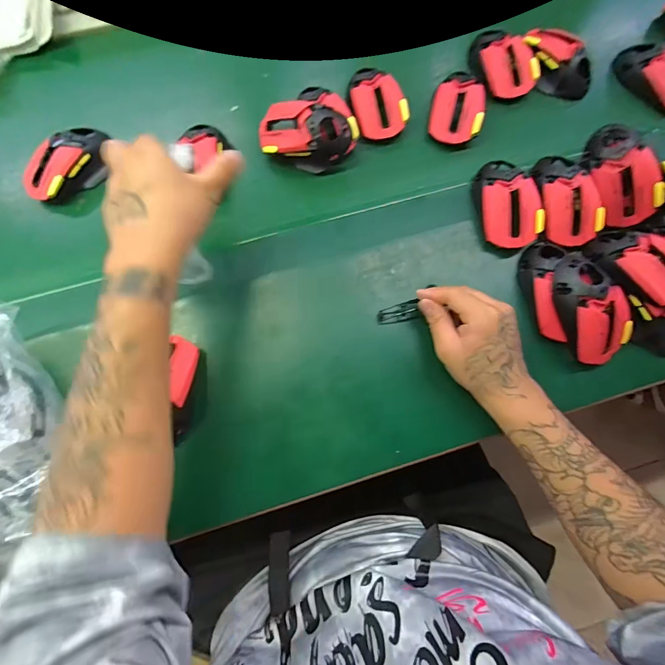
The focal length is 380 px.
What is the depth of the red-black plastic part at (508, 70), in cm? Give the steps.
Edges: (468, 65), (539, 65)
True span ≈ 9.7 cm
Span in pixels = 539 - 468 = 71 px
Depth = focal length * true span / span in pixels = 380 * 9.7 / 71 = 51.9 cm
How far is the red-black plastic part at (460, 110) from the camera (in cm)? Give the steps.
Edges: (456, 73), (456, 147)
True span ≈ 9.8 cm
Span in pixels = 147 - 73 = 74 px
Depth = focal length * true span / span in pixels = 380 * 9.8 / 74 = 50.3 cm
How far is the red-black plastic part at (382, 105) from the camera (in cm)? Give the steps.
Edges: (375, 68), (375, 142)
True span ≈ 9.8 cm
Span in pixels = 142 - 68 = 74 px
Depth = focal length * true span / span in pixels = 380 * 9.8 / 74 = 50.3 cm
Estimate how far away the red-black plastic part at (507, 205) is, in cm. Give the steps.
Edges: (505, 161), (505, 250)
True span ≈ 10.8 cm
Span in pixels = 250 - 161 = 89 px
Depth = focal length * true span / span in pixels = 380 * 10.8 / 89 = 46.1 cm
